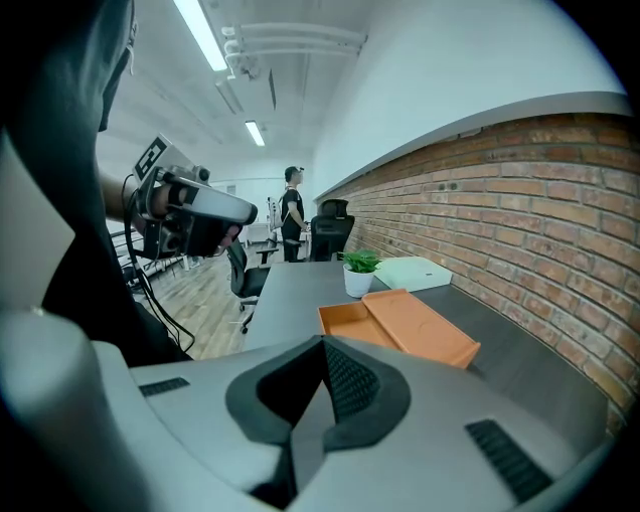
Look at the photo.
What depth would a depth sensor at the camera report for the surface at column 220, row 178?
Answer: about 4.05m
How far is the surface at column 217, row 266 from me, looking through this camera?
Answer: about 2.88m
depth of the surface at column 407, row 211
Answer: about 0.88m
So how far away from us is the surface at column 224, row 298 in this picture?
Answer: about 1.78m
